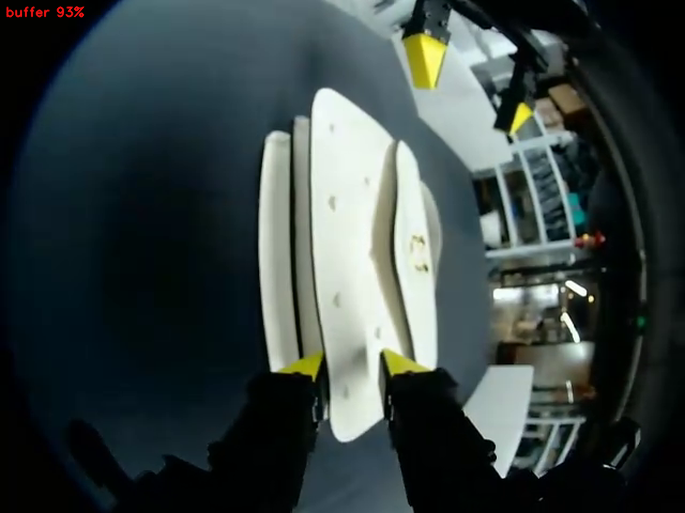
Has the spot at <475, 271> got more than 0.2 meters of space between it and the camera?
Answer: Yes
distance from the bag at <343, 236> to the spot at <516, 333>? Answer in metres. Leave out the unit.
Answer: 4.218
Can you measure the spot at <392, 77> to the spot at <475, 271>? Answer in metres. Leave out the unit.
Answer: 0.452
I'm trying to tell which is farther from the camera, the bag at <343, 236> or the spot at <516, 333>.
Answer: spot at <516, 333>
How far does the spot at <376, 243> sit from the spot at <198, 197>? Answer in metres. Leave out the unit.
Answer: 0.113
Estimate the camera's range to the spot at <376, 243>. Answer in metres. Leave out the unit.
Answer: 0.132
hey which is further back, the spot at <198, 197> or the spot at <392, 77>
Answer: spot at <392, 77>
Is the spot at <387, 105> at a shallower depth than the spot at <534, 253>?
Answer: Yes
